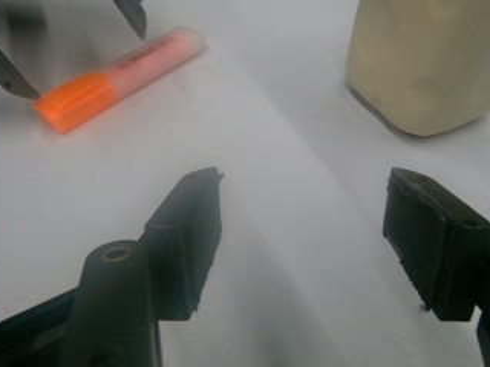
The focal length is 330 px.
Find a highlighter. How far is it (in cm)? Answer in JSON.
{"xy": [77, 100], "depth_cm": 19.3}
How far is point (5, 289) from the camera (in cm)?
13.4
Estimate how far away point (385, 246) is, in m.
0.155
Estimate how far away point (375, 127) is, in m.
0.206
